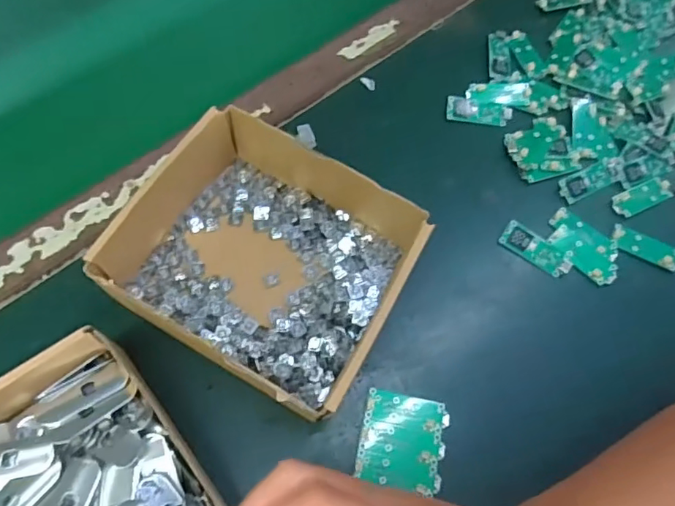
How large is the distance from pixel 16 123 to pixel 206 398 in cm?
30.3

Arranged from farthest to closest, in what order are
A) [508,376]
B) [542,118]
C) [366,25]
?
1. [366,25]
2. [542,118]
3. [508,376]

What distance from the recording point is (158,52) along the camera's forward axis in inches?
20.41

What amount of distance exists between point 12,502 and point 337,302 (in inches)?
8.20

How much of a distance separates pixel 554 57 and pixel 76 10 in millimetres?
425

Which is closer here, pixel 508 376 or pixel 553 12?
pixel 508 376

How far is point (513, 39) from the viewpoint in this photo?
1.535ft

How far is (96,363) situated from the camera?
31.4cm

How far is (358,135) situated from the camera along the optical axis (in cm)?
42.1

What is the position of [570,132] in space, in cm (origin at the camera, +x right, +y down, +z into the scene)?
(18.5, -9.6, 43.0)

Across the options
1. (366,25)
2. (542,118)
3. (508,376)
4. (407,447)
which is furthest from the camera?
(366,25)

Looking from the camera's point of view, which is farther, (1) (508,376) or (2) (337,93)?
(2) (337,93)

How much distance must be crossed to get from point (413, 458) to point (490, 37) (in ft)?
1.148

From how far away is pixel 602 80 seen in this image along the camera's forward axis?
450 millimetres

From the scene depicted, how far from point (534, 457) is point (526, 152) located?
0.222m

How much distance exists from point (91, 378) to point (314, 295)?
0.464 ft

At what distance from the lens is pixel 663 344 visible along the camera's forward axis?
388mm

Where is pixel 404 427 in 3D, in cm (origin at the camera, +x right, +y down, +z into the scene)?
(4.1, 10.7, 33.2)

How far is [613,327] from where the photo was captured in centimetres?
38.2

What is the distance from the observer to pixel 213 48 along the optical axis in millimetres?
544

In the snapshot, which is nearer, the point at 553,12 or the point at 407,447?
the point at 407,447

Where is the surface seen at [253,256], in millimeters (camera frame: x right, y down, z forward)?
(-58, 2, 374)

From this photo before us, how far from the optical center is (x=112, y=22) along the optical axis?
49.5cm
